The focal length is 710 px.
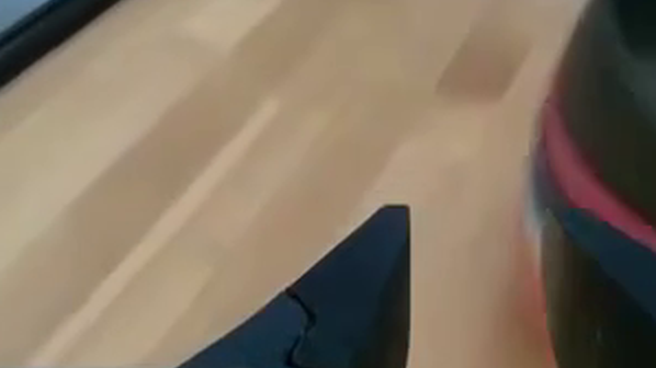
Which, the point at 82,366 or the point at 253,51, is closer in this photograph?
the point at 82,366

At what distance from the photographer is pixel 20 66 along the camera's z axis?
19.35 inches

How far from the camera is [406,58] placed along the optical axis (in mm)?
527

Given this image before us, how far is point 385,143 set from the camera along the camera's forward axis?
46.9 centimetres

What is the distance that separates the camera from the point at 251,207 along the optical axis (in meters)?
0.429

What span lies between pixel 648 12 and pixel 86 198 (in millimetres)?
319

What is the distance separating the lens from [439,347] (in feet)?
1.232

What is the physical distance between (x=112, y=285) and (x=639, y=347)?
1.160 ft

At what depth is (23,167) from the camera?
438 millimetres

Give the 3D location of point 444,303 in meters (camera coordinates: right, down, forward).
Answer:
(0.065, 0.065, 0.392)

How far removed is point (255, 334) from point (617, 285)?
3.8 cm

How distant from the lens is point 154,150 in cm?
45.3

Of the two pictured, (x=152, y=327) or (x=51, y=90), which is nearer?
(x=152, y=327)

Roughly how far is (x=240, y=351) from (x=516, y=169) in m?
0.416

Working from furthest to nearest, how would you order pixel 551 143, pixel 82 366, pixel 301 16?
pixel 301 16 → pixel 82 366 → pixel 551 143

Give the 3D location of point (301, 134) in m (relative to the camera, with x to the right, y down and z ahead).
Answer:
(-0.016, -0.033, 0.469)

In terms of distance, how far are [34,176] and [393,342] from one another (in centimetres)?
39.3

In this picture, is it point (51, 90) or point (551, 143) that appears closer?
point (551, 143)

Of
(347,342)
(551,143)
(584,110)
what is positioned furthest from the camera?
(551,143)

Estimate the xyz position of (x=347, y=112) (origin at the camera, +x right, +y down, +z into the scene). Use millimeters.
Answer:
(14, -49, 485)

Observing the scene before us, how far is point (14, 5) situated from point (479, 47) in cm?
167.7

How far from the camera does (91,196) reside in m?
0.428

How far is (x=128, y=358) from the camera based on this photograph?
0.365m
